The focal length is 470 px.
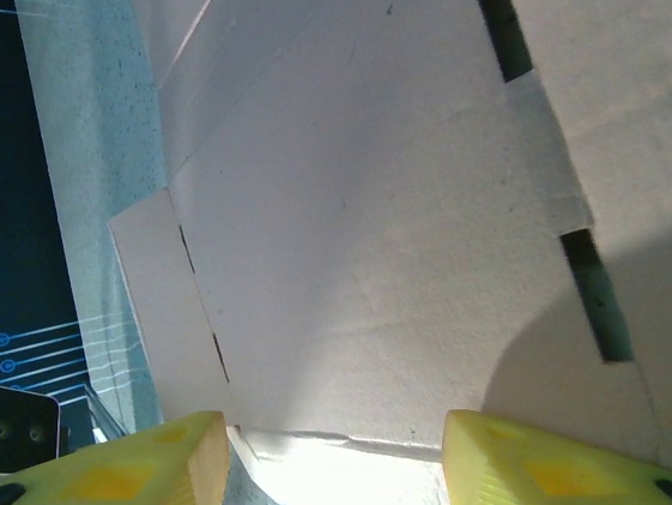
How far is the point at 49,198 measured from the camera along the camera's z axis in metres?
0.651

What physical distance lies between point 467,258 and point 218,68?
3.95 inches

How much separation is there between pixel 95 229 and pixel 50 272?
0.995ft

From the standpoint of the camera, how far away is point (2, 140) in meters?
0.616

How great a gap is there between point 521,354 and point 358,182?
0.049 metres

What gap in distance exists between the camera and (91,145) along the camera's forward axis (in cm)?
37.2

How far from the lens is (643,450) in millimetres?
72

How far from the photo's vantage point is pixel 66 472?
6.6 centimetres

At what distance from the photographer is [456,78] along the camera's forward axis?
0.084 metres

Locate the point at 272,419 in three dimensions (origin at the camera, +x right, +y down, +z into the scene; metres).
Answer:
(-0.021, 0.055, 0.154)

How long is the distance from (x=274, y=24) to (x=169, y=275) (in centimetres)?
11.0

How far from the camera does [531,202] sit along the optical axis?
78 mm

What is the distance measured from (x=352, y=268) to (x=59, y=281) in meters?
0.676

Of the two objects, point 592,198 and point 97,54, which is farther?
point 97,54

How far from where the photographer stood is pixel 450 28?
0.275 feet

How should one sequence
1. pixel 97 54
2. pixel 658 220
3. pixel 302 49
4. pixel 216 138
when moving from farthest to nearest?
1. pixel 97 54
2. pixel 216 138
3. pixel 302 49
4. pixel 658 220

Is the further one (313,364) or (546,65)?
(313,364)

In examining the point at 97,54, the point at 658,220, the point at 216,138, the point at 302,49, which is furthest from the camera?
the point at 97,54

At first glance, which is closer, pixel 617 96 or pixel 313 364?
pixel 617 96

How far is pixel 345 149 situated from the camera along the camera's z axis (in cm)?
10.8

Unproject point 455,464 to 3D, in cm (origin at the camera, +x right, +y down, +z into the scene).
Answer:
(2.2, 3.9, 8.4)

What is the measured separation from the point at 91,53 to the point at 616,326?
36.0 cm

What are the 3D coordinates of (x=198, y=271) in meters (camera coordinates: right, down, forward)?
(-0.052, 0.007, 0.176)
